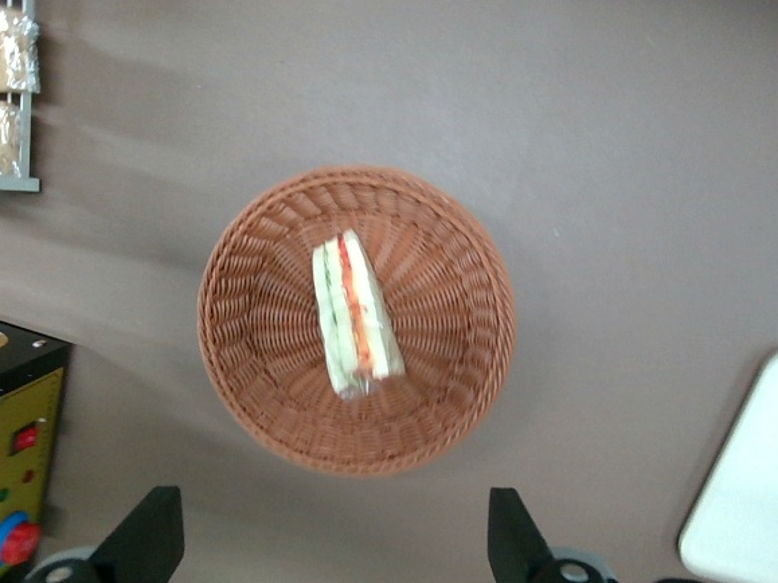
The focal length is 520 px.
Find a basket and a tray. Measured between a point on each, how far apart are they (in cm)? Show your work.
Basket: pixel (269, 403), depth ≈ 52.8 cm
Tray: pixel (751, 497), depth ≈ 55.3 cm
Difference in the image plane ≈ 52.0 cm
Depth difference = 55.3 - 52.8 = 2.5 cm
Distance = √(difference in the image plane² + depth difference²) = √(52.0² + 2.5²) = 52.1 cm
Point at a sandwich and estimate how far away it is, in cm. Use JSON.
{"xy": [355, 320], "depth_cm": 43.0}
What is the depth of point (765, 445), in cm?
53.9
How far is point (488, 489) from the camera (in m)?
0.570
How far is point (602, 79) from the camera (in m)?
0.470
